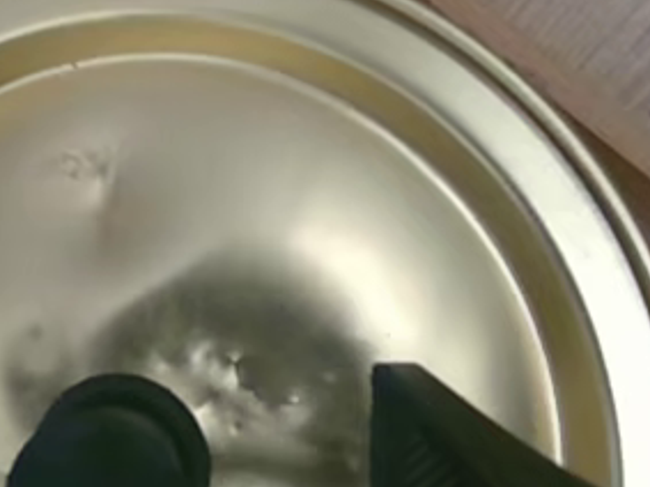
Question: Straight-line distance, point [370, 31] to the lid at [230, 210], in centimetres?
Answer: about 3.8 cm

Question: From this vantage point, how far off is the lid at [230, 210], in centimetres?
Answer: about 14.8 cm

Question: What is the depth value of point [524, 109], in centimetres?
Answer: about 14.7 cm

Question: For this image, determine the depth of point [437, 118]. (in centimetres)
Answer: about 14.8 cm

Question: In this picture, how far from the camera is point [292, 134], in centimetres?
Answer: about 15.0 cm

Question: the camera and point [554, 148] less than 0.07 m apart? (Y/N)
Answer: N

